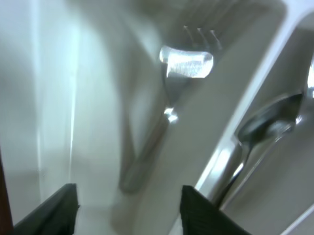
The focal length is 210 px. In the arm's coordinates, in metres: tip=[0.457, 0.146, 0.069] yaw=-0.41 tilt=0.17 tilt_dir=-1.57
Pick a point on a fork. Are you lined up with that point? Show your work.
Fork: pixel (165, 124)
Going straight down, the gripper lands at: (120, 111)
Error right in the picture ≈ 0.034 m
Error up in the picture ≈ -0.013 m
Picture right, in the arm's axes = (cos(yaw), sin(yaw)) = (cos(-0.41), sin(-0.41)) = (0.917, -0.399)
Picture up, in the arm's axes = (-sin(yaw), cos(yaw)) = (0.399, 0.917)
Move = error right · picture right + error up · picture up = 0.034 · (0.917, -0.399) + (-0.013) · (0.399, 0.917) = (0.026, -0.025) m
New position = tip + move = (0.457, 0.146) + (0.026, -0.025) = (0.483, 0.121) m
Distance to move = √(0.026² + (-0.025)²) = 0.036 m
Lined up (within 0.02 m)? 0.036 ≥ 0.02, so no
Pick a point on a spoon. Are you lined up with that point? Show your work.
Spoon: pixel (276, 121)
Going straight down, the gripper lands at: (120, 111)
Error right in the picture ≈ 0.113 m
Error up in the picture ≈ -0.006 m
Picture right, in the arm's axes = (cos(yaw), sin(yaw)) = (cos(-0.41), sin(-0.41)) = (0.917, -0.399)
Picture up, in the arm's axes = (-sin(yaw), cos(yaw)) = (0.399, 0.917)
Move = error right · picture right + error up · picture up = 0.113 · (0.917, -0.399) + (-0.006) · (0.399, 0.917) = (0.101, -0.051) m
New position = tip + move = (0.457, 0.146) + (0.101, -0.051) = (0.558, 0.095) m
Distance to move = √(0.101² + (-0.051)²) = 0.113 m
Lined up (within 0.02 m)? 0.113 ≥ 0.02, so no
